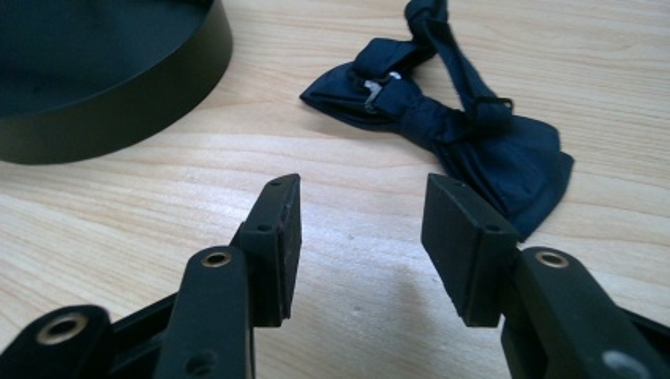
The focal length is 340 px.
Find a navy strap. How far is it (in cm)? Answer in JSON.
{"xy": [496, 147], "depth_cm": 12.8}
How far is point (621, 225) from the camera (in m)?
0.129
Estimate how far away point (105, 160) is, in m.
0.157
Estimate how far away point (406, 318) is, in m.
0.114
